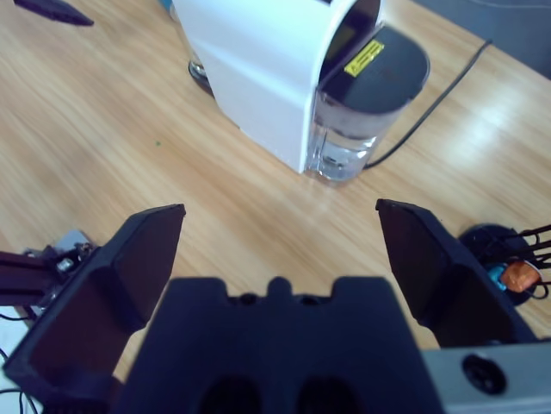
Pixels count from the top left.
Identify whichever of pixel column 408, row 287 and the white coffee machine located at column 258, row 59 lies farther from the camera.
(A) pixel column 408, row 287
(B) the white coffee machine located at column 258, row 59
B
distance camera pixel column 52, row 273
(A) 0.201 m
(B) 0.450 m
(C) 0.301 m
C
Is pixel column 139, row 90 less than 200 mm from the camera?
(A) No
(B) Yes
A
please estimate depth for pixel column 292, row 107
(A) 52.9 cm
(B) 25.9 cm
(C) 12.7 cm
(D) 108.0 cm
B
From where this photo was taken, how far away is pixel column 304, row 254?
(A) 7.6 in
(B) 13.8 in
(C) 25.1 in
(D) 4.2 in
B
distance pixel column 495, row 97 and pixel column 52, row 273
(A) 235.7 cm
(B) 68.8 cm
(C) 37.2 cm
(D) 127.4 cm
B
